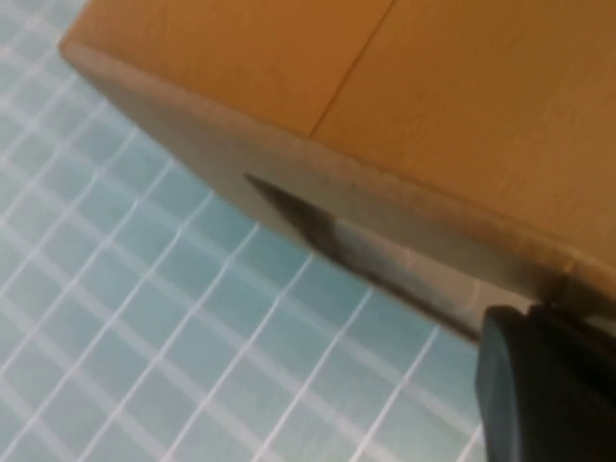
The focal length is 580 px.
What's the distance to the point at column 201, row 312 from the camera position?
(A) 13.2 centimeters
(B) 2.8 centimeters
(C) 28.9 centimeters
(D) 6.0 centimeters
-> C
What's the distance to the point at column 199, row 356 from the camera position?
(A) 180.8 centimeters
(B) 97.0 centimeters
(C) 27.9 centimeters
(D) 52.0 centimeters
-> C
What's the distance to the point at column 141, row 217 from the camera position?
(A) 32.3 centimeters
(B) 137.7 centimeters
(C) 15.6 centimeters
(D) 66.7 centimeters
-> A
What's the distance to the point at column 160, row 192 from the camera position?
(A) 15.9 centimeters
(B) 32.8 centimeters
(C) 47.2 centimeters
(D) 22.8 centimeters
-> B
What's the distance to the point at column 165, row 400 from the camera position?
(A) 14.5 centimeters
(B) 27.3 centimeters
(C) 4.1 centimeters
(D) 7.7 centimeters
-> B
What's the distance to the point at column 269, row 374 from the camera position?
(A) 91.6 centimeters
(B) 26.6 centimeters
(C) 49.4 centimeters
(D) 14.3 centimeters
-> B
